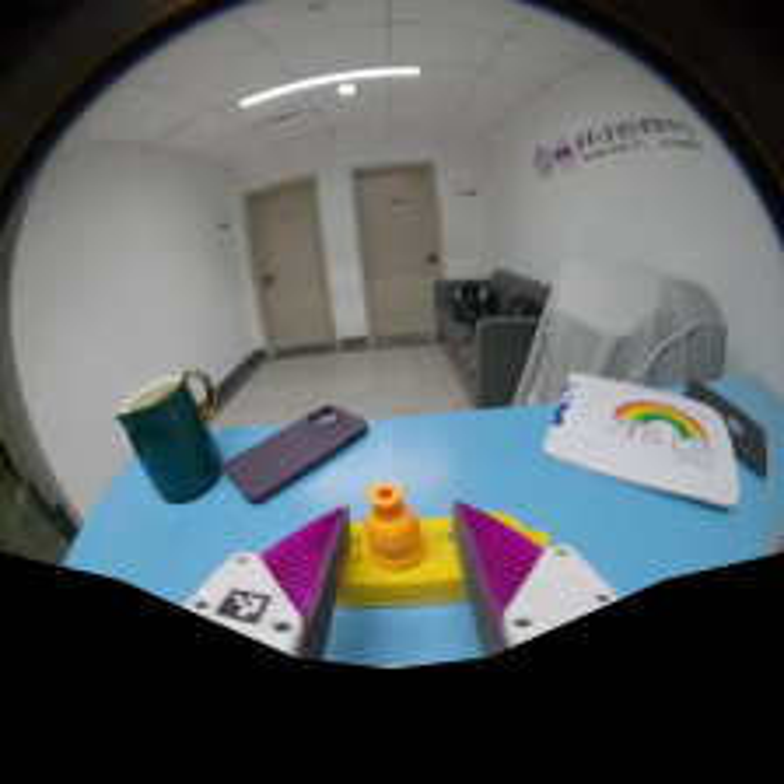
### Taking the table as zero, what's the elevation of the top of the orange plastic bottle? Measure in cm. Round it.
It reaches 9 cm.

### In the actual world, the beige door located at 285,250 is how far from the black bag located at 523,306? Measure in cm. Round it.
Around 266 cm.

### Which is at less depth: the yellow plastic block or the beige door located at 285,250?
The yellow plastic block, I think.

